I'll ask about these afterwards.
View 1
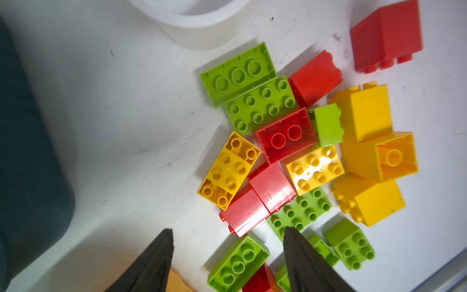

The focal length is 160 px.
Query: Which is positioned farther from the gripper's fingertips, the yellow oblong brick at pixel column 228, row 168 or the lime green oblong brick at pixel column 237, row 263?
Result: the lime green oblong brick
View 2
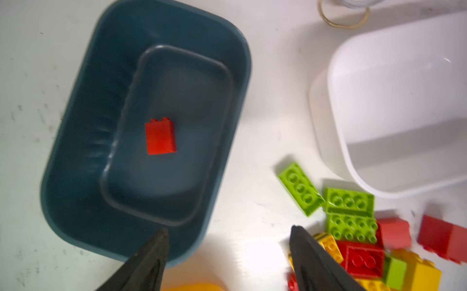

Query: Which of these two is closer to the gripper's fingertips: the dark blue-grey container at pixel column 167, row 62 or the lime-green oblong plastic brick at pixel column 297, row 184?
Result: the lime-green oblong plastic brick
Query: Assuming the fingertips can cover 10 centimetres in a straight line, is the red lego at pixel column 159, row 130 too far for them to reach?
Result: yes
